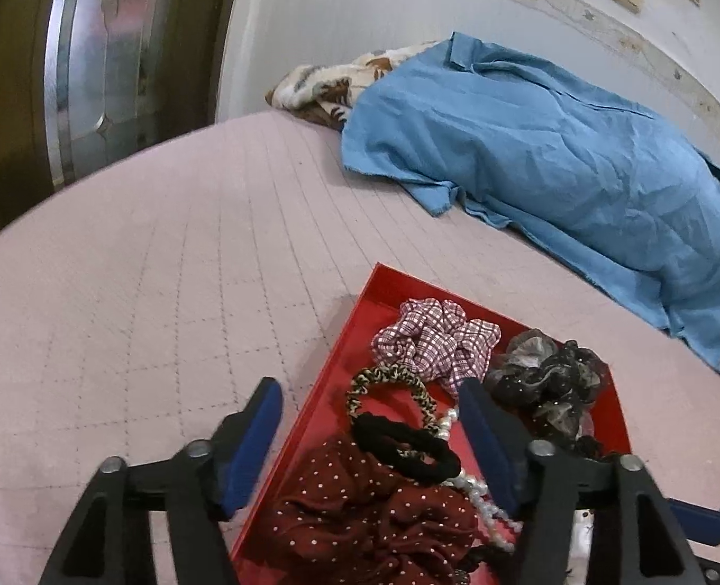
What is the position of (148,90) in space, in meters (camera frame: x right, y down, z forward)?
(-0.572, -0.542, 0.611)

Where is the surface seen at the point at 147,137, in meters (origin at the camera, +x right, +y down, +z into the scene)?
(-0.601, -0.434, 0.696)

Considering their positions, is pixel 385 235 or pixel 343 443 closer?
pixel 343 443

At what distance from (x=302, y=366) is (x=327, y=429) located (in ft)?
0.158

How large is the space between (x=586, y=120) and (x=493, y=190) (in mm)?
307

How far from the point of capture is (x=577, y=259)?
448 millimetres

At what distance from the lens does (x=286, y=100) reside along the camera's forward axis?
613 millimetres

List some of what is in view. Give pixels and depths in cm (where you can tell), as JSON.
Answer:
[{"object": "grey-black scrunchie", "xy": [546, 379], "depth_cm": 17.4}, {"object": "blue cloth", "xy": [559, 170], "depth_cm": 42.0}, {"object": "patterned fabric", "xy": [321, 86], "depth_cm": 54.6}, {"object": "black hair tie", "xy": [406, 446]}, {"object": "red tray", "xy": [339, 353]}, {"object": "dark red dotted scrunchie", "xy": [374, 530], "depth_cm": 11.1}]

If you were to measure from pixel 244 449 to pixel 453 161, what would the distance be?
1.623ft

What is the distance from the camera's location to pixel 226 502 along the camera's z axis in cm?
6.2

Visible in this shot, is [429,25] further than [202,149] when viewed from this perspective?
Yes

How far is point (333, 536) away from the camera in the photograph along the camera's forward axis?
0.093 meters

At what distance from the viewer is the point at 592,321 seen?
13.51 inches

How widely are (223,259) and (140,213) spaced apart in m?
0.134

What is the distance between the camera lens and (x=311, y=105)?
581mm

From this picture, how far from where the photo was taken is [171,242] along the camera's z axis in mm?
261

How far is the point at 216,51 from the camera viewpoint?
713 millimetres

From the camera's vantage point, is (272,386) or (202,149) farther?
(202,149)
